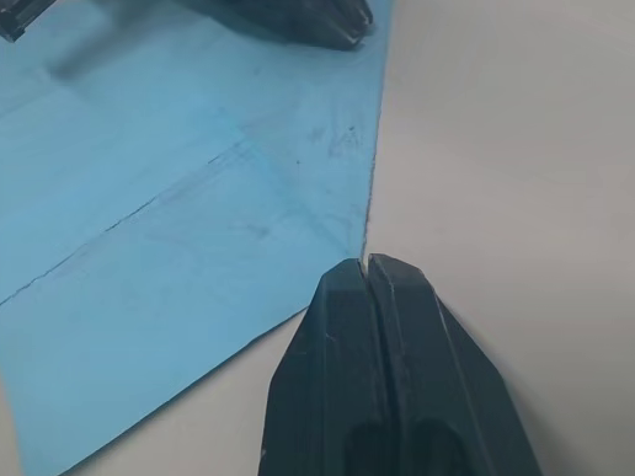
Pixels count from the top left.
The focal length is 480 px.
Of the point at (283,239) and the point at (12,145), the camera is farther from the point at (12,145).
The estimated distance from the point at (197,116) to the point at (291,59) is 3 centimetres.
The estimated distance from the point at (12,145) to the point at (435,357) is 14 centimetres.
In camera coordinates, the point at (233,169) has a depth of 12 centimetres.
